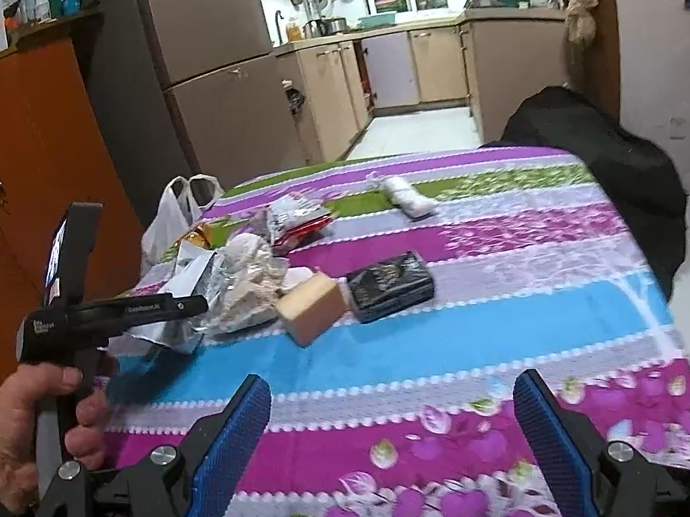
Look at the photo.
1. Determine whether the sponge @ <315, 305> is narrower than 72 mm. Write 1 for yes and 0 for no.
1
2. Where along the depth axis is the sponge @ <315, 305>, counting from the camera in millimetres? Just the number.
272
